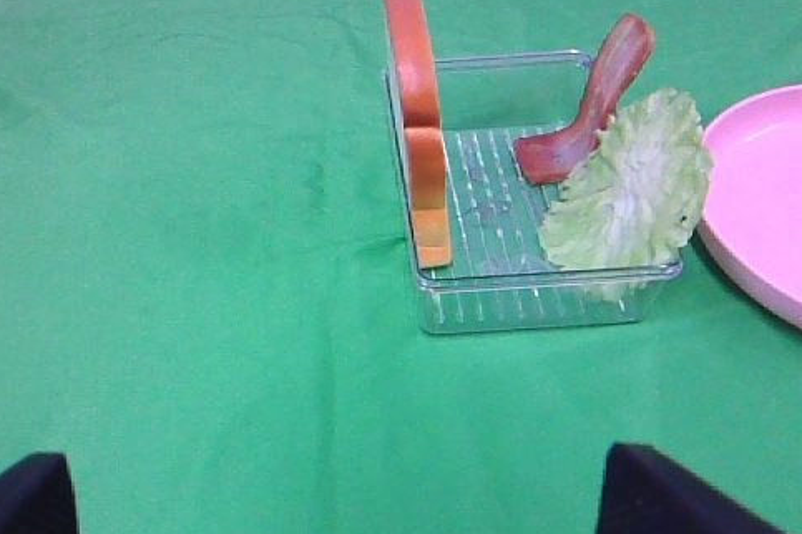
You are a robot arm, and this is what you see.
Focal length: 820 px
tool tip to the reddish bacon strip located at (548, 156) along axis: 42 cm.
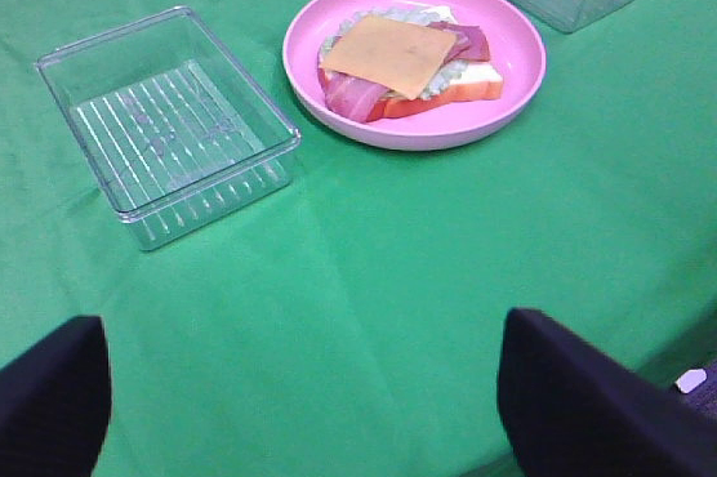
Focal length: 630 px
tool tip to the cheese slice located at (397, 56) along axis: 41 cm.
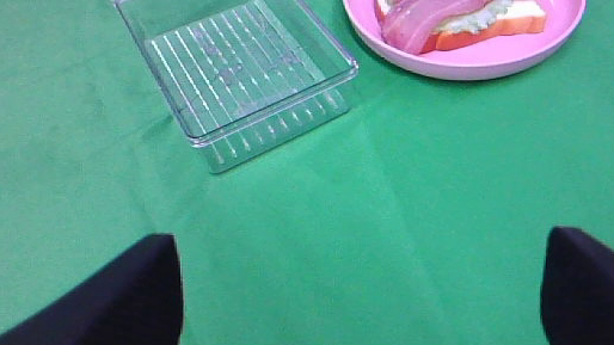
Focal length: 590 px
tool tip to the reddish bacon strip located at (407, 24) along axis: 39 cm.
